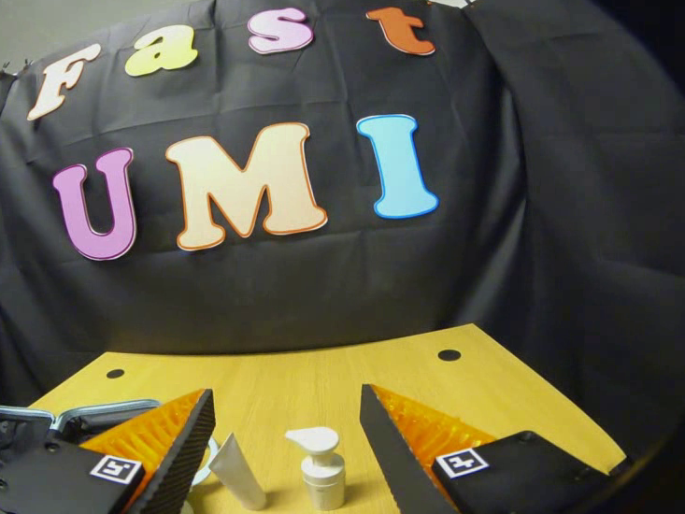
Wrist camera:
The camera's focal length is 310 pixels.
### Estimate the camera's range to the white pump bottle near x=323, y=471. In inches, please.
Maybe 9.2 inches.

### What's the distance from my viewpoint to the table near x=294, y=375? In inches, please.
24.7 inches.

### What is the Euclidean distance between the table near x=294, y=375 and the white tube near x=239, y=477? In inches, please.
Close to 15.7 inches.

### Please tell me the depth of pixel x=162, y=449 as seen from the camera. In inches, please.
Estimated at 2.8 inches.

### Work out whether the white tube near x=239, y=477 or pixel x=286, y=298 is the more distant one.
pixel x=286, y=298

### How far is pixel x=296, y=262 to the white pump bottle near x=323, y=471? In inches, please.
Best guess: 20.7 inches.

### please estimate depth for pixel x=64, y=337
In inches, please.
Roughly 23.6 inches from the viewpoint.

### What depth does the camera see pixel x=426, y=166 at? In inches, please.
29.9 inches, roughly.

